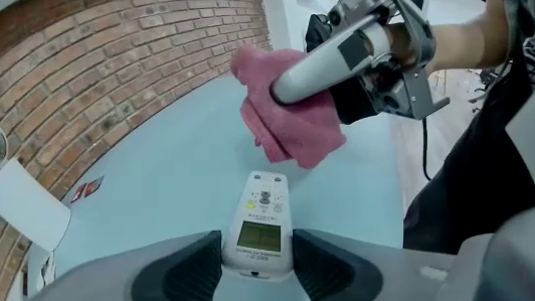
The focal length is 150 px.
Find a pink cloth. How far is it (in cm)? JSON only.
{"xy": [303, 131], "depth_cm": 11.7}
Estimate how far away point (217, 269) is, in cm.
7.9
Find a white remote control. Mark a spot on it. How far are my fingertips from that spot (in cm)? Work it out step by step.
Where the fingertips would meet: at (266, 225), depth ≈ 11.0 cm
White remote control: at (257, 248), depth ≈ 8.6 cm
Forward = object depth − fingertip depth = 8.6 − 11.0 = -2.4 cm
Right of the fingertips ≈ -0.7 cm
Down from the fingertips ≈ 0.4 cm
Straight-line distance = √(forward² + right² + down²) = √((-2.4)² + (-0.7)² + 0.4²) = 2.5 cm
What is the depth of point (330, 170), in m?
0.194
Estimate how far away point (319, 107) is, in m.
0.114
